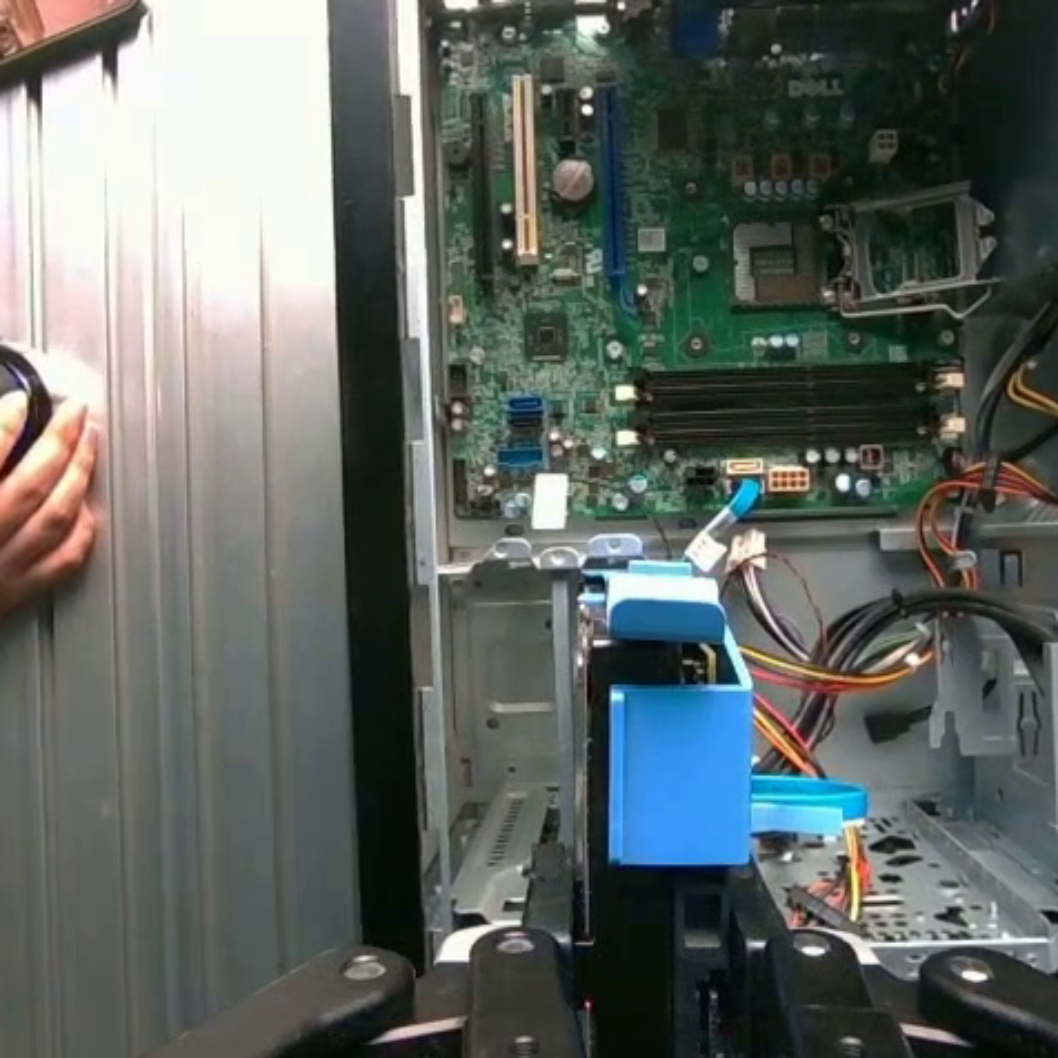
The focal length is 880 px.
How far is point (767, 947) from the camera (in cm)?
11.2
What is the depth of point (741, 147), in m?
0.416
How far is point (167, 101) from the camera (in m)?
0.443
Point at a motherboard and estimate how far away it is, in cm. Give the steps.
Position in the image: (714, 245)
Edge pixels: (443, 265), (985, 254)
Apparent size = √((985 - 443)² + (265 - 254)²) = 542 px
Actual size ≈ 24.9 cm
Distance = focal length · actual size / apparent size = 880 · 24.9 / 542 = 40.4 cm
